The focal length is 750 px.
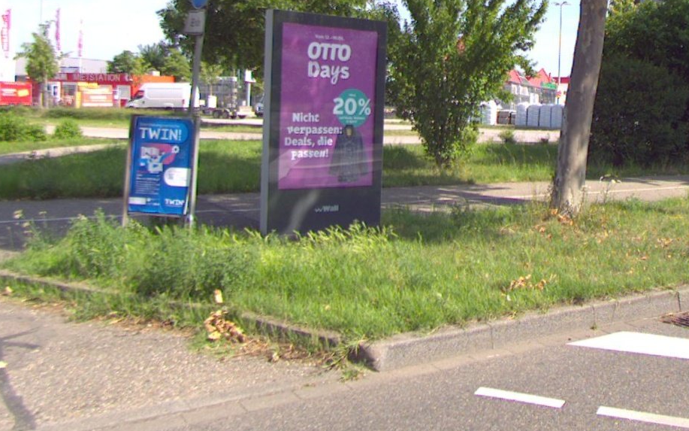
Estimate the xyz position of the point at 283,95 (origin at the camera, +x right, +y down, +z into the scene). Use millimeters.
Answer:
(-631, -1228, 8024)

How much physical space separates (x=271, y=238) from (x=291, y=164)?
1514 mm

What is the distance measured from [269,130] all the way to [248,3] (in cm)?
1261

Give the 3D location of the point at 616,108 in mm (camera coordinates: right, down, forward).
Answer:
(7104, -2644, 18629)

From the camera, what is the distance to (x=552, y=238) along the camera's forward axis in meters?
7.21

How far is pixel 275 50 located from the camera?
25.9ft

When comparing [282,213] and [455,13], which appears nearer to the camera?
[282,213]

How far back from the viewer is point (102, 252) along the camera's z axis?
6195 mm

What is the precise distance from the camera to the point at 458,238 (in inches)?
291

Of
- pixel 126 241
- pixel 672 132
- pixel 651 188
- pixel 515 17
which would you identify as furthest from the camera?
pixel 672 132

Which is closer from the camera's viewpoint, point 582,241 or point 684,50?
point 582,241

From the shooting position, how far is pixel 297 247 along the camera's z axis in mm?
7378

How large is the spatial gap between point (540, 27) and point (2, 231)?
11345 millimetres

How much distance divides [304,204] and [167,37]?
52.1 feet

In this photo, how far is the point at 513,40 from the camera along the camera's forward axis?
576 inches

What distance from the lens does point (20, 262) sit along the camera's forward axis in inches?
259

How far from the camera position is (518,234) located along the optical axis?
7.35 m

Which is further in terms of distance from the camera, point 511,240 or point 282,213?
point 282,213

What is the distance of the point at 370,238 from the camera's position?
756 centimetres

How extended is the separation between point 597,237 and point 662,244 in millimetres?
666

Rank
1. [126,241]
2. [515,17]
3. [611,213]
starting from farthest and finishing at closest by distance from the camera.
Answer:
[515,17] > [611,213] > [126,241]

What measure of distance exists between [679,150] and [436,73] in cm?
874

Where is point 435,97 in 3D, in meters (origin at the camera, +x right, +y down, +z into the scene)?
(1.97, -2.46, 15.95)
